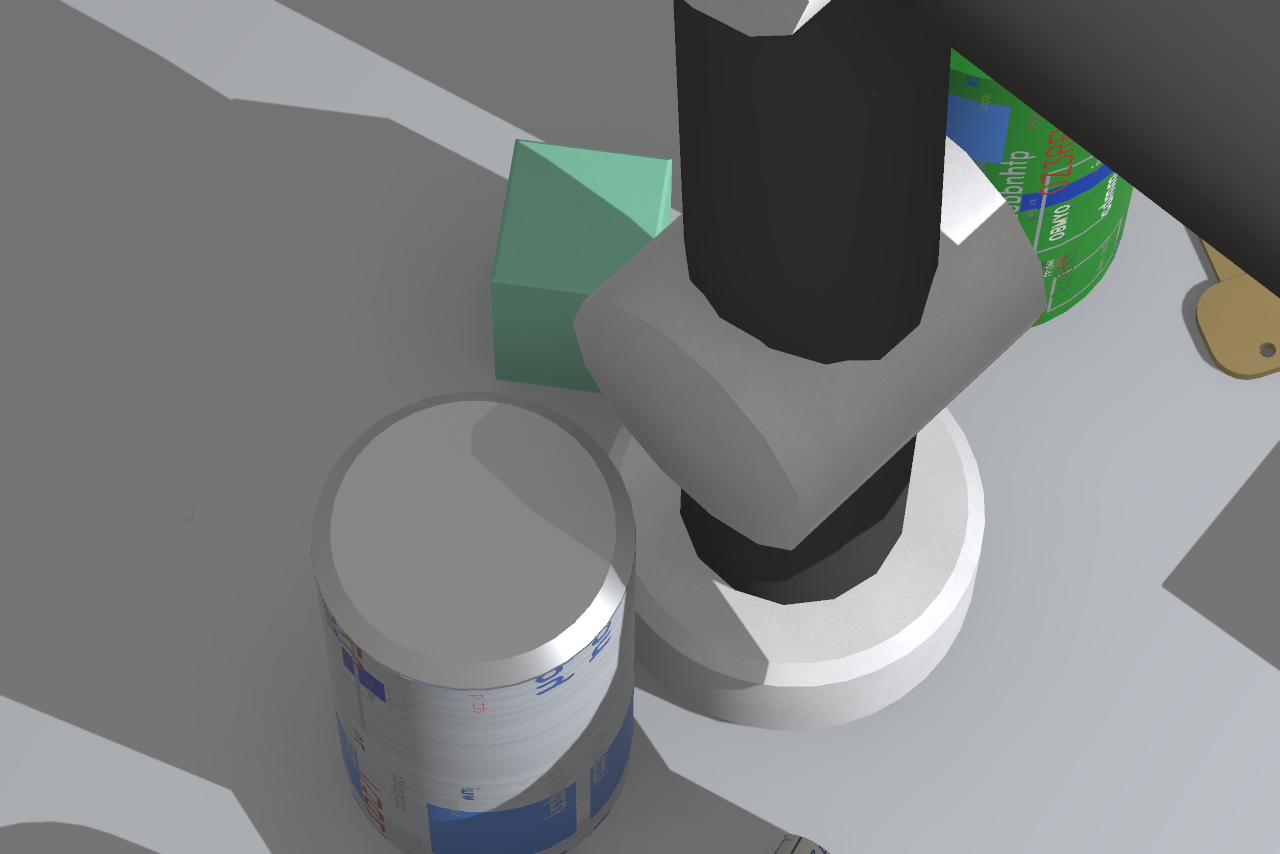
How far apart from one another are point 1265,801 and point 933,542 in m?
0.10

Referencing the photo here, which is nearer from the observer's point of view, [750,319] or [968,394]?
[750,319]

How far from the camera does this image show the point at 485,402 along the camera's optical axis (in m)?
0.91

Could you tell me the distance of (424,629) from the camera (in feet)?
2.93

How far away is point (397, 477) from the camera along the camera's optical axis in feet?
2.98

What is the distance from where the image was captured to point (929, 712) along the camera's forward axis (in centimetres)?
101.7

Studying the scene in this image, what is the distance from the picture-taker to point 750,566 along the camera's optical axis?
38.45 inches

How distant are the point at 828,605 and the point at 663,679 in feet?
0.15

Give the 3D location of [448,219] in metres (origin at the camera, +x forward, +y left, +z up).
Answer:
(1.069, 0.046, 0.050)

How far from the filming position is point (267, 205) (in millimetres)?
1071

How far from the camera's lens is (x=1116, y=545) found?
3.395ft

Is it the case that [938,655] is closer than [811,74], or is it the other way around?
[811,74]

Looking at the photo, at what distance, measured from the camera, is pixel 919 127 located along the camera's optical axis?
81.8 centimetres

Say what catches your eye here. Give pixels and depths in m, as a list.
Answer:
- block (566, 250): 1.007 m

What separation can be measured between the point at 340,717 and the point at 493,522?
8.1 cm

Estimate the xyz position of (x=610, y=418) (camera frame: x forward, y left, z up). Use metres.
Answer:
(1.048, 0.007, 0.002)

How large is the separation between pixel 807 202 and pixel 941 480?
0.19m

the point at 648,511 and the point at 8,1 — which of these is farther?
the point at 8,1
